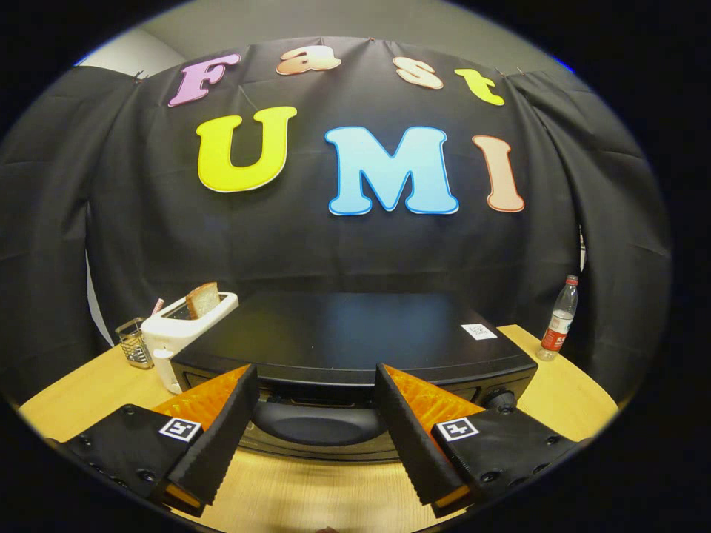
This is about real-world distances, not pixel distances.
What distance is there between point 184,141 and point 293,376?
2.726ft

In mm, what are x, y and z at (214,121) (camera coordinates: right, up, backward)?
(-417, 538, -535)

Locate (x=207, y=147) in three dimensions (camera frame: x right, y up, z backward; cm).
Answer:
(-42.3, 42.1, -54.5)

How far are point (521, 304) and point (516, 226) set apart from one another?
0.996 feet

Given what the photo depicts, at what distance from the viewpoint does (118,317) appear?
50.5 cm

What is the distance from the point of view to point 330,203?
0.61 m

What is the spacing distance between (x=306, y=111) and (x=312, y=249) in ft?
1.60

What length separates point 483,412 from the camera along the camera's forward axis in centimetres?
7.1

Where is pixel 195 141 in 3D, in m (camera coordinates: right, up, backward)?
(-0.476, 0.461, -0.536)

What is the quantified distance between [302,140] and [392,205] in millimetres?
329

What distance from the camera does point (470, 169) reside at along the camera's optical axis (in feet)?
2.09

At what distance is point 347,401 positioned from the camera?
0.495 feet

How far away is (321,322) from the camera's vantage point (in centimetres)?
26.0

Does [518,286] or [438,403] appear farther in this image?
[518,286]

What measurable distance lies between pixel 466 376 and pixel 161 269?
0.79 meters

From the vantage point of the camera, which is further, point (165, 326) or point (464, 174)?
point (464, 174)

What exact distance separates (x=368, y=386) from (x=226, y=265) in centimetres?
58.7

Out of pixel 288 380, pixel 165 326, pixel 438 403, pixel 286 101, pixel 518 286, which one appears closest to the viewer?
pixel 438 403

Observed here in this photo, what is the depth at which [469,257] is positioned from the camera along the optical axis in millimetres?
666

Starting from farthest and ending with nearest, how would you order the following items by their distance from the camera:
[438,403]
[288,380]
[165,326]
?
[165,326]
[288,380]
[438,403]

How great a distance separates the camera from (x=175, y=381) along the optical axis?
0.860ft

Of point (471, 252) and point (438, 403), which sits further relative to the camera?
point (471, 252)

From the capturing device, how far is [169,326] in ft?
0.86
